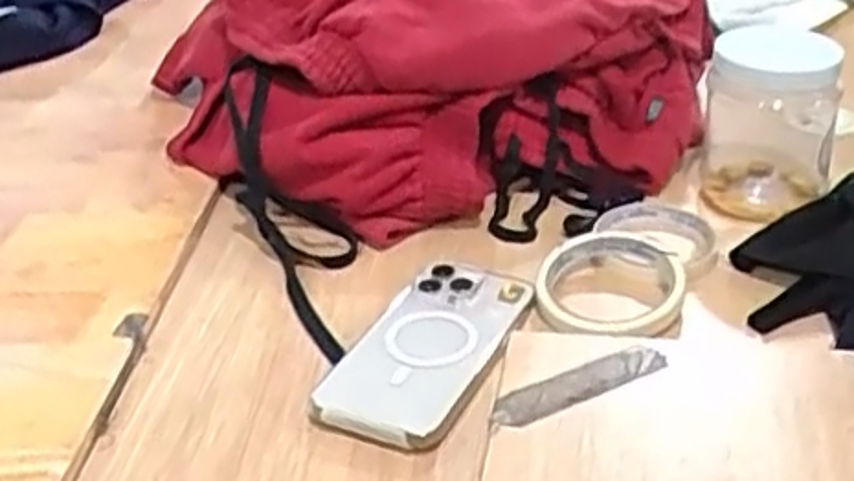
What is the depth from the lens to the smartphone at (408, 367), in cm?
63.0
